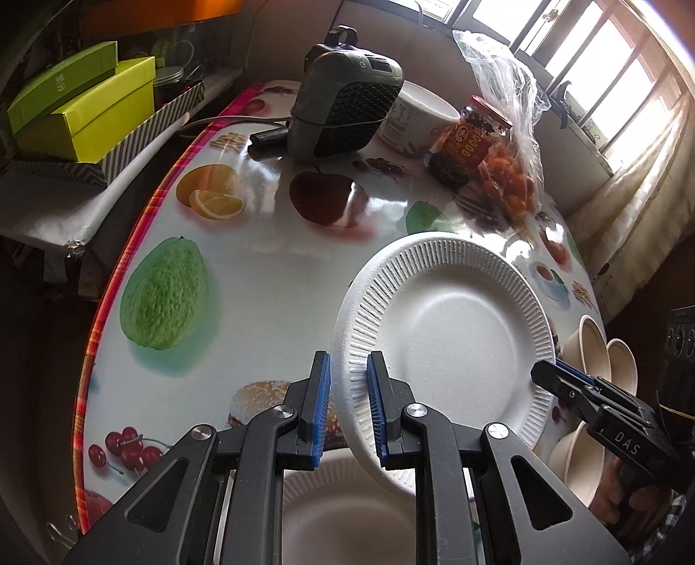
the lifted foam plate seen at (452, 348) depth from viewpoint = 152 millimetres
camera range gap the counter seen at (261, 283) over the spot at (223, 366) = 34 millimetres
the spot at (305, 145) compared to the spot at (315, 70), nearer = The spot at (315, 70)
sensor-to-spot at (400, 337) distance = 144 millimetres
